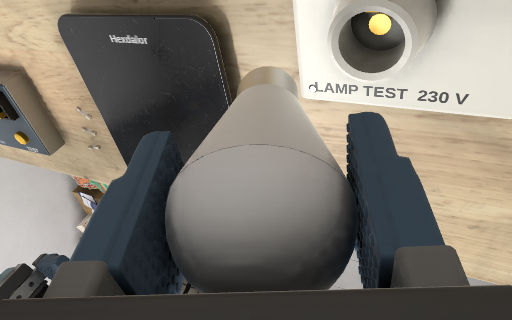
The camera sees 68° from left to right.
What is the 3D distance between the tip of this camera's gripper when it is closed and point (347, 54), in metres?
0.094

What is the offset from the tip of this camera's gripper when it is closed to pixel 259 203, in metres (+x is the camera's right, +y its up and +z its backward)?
(-0.002, -0.008, 0.045)

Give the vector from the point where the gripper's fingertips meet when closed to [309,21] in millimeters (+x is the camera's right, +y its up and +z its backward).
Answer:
(27, 80, -82)

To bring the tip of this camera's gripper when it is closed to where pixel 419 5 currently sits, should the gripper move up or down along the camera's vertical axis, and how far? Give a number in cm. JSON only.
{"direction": "up", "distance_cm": 7.2}

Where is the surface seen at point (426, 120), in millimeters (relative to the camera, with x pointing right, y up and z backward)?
(124, 29, -274)

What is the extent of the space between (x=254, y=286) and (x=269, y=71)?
0.093 meters

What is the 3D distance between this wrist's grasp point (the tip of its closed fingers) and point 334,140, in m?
0.201

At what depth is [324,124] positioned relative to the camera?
0.315 m

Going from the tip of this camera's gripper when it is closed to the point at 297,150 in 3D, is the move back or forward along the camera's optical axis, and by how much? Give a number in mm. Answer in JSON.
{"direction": "back", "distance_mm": 37}

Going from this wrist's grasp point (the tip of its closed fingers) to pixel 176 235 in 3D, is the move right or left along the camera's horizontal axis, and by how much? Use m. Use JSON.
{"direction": "left", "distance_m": 0.023}

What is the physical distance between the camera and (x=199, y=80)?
0.316m

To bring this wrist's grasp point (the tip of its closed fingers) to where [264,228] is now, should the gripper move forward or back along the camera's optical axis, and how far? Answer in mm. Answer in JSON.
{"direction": "back", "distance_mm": 46}

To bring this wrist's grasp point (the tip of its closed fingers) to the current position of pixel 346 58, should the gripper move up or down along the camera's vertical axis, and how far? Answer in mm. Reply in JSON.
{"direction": "up", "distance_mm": 53}

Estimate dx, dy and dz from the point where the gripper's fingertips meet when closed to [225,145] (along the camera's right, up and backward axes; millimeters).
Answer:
(-11, 6, 35)

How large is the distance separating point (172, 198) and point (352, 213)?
0.155 feet

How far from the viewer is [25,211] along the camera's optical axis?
6.082ft

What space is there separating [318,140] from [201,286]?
5.2 cm

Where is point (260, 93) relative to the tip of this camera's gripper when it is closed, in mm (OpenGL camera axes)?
(-2, 25, -2)

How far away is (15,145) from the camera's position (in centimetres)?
52.2

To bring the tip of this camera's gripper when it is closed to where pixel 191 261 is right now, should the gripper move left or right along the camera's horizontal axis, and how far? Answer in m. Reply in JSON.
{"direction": "left", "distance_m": 0.019}
